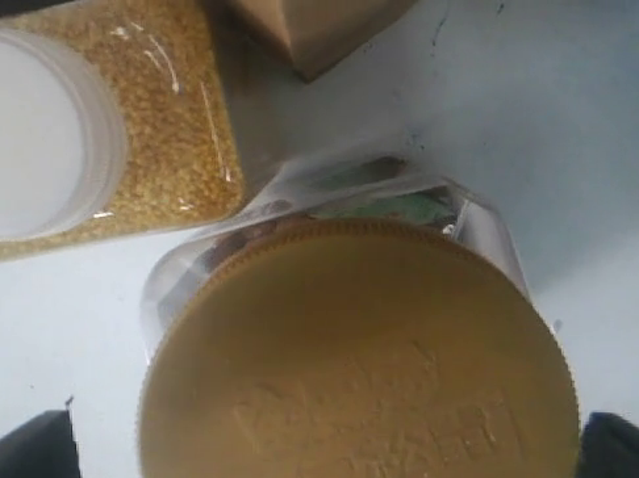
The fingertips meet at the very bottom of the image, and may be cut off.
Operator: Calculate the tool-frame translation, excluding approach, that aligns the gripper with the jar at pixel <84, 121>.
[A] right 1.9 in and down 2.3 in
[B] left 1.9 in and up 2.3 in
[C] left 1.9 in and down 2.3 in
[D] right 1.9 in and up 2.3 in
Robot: B
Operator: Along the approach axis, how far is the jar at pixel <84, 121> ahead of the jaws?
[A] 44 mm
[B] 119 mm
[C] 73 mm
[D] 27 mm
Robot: D
